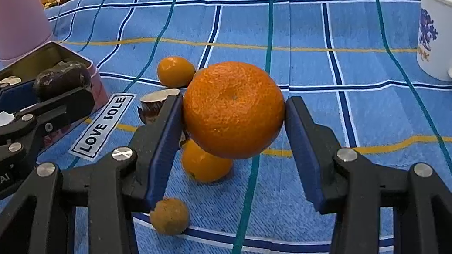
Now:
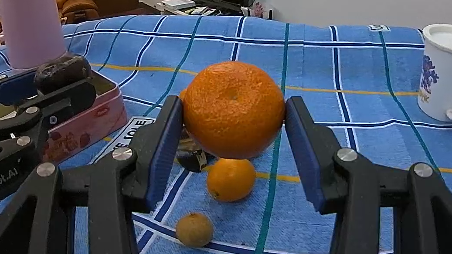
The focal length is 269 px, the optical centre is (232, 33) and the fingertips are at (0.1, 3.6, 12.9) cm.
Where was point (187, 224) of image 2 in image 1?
[159, 210]
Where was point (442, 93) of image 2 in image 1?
[443, 51]
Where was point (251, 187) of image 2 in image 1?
[232, 164]
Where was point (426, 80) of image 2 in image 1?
[425, 36]
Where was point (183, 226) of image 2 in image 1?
[156, 213]
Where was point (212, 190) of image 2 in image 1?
[188, 170]
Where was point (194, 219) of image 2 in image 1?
[167, 205]
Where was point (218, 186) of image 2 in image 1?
[194, 165]
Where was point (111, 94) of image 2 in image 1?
[90, 71]
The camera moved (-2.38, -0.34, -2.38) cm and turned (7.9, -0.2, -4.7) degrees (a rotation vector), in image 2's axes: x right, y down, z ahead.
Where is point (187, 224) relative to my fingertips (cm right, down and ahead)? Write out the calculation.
Match in image 1: (159, 210)
Lens distortion: too large to triangulate
Depth ≈ 14.3 cm
Right of the camera ≈ -3.0 cm
Down from the camera ≈ 12.6 cm
Offset = (right, down, depth) − fingertips = (-3.0, 12.6, 14.3) − (0.1, 3.6, 12.9) = (-3.1, 9.0, 1.4) cm
Is that point where the fingertips would close? no
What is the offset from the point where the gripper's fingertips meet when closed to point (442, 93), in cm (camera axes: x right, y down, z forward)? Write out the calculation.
Match in image 1: (443, 51)
Lens distortion: too large to triangulate
Depth ≈ 23.1 cm
Right of the camera ≈ 24.1 cm
Down from the camera ≈ 6.9 cm
Offset = (right, down, depth) − fingertips = (24.1, 6.9, 23.1) − (0.1, 3.6, 12.9) = (24.0, 3.3, 10.2) cm
Is that point where the fingertips would close? no
